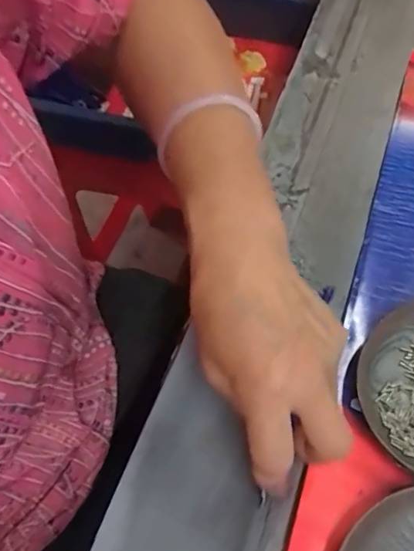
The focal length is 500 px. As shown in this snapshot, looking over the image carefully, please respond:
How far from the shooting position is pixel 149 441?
286 millimetres

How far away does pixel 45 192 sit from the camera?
31.7 centimetres

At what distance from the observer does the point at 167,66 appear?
318mm

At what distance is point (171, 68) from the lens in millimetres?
317

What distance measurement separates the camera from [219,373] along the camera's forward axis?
253 millimetres

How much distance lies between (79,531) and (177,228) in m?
0.87

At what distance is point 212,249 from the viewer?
10.32 inches

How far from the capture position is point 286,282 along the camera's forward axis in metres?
0.26

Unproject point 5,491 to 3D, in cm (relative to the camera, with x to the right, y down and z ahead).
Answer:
(-12.3, 14.1, 34.3)

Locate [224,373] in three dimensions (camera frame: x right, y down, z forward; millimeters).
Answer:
(11, 49, 247)

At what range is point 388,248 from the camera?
352mm

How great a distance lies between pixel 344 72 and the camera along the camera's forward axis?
1.547 feet

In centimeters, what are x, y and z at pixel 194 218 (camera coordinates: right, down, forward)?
(-0.2, -2.6, 27.1)
